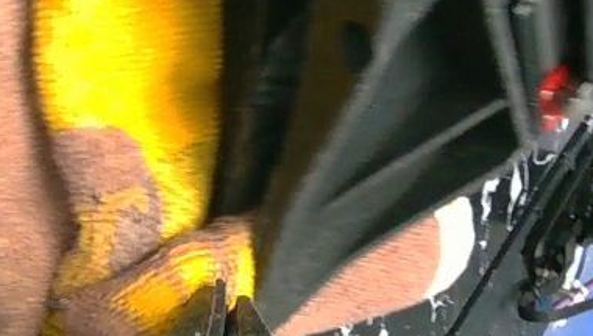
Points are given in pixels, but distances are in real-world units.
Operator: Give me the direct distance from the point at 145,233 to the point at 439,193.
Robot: ~7.2 cm
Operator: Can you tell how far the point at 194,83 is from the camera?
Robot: ~14.7 cm
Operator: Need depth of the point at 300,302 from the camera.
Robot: ~16.7 cm
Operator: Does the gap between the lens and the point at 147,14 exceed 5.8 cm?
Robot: yes
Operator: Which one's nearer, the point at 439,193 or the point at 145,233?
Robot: the point at 145,233
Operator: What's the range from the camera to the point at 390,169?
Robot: ~15.3 cm
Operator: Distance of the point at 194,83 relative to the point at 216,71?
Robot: ~0.7 cm
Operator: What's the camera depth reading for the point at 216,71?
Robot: ~15.2 cm
